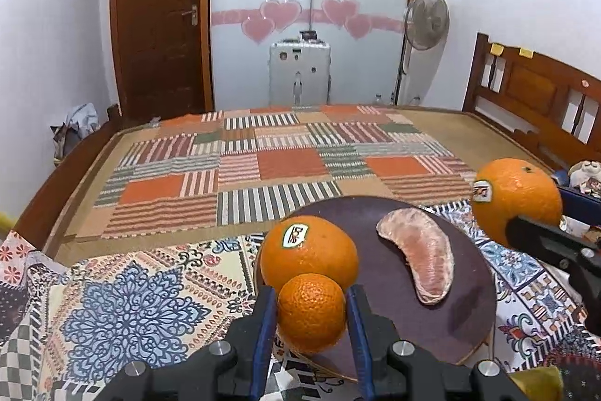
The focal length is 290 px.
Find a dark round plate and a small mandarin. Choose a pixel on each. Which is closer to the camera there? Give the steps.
Dark round plate: at (461, 317), depth ≈ 18.9 cm
Small mandarin: at (312, 317), depth ≈ 11.4 cm
Depths: 11.4 < 18.9
Closer: small mandarin
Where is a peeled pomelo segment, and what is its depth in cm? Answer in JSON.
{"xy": [423, 261], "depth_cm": 22.1}
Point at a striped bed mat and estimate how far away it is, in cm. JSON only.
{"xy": [276, 168], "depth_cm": 76.6}
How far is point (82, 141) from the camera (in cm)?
70.3
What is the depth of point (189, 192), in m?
0.666
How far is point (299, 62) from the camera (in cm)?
149.6
